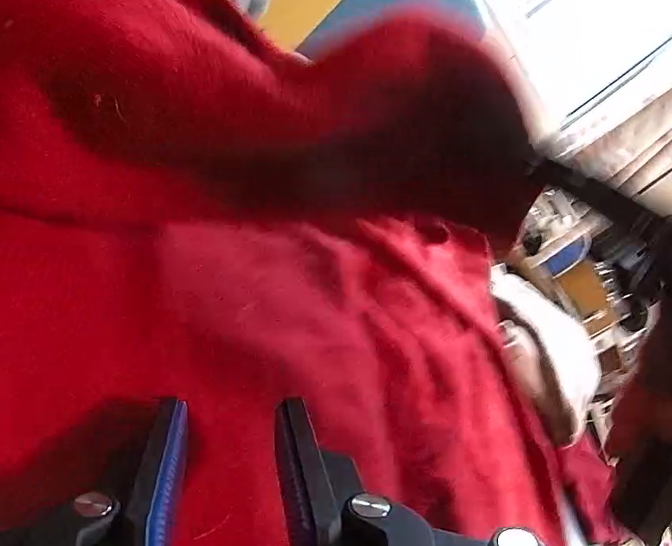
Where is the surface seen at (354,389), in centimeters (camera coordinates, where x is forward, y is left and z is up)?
(21.3, -0.9, -5.1)

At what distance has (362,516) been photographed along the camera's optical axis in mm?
76

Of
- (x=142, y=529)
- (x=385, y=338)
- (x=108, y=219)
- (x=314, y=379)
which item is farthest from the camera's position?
(x=385, y=338)

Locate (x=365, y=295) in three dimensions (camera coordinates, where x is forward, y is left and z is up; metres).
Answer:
(0.279, -0.017, -0.013)

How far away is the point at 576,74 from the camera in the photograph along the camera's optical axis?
1.71 meters

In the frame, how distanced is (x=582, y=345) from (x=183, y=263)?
0.63 meters

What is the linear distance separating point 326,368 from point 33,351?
0.403 ft

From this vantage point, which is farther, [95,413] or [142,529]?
[95,413]

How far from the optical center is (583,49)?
162.4 centimetres

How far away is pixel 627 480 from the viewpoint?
0.18 m

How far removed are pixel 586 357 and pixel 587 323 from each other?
1869 mm

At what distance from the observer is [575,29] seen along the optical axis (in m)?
1.55

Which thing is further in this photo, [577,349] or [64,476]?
[577,349]

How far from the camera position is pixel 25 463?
0.299 feet

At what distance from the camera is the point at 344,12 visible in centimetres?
97.9

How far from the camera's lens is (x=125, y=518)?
70mm

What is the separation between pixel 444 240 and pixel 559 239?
1.54m

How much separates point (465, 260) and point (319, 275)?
0.25 meters

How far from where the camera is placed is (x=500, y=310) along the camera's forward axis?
0.59m

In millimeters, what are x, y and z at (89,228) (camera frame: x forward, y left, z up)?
(149, 82, 15)

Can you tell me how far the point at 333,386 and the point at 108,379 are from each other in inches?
4.00

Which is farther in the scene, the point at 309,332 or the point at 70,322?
the point at 309,332

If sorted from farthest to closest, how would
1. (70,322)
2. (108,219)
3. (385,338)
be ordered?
(385,338), (108,219), (70,322)
